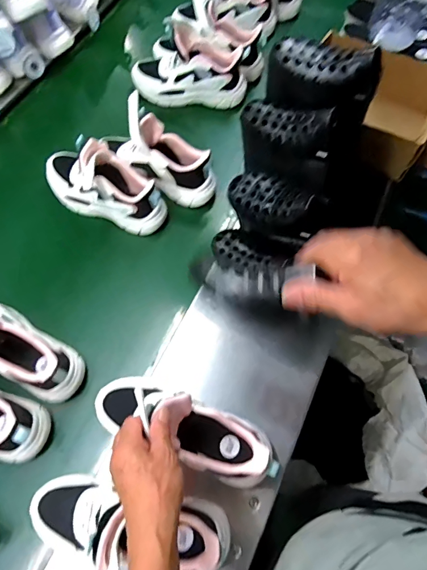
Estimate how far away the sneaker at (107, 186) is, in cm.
72.2
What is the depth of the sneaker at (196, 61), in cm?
85.6
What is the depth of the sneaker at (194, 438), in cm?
50.3
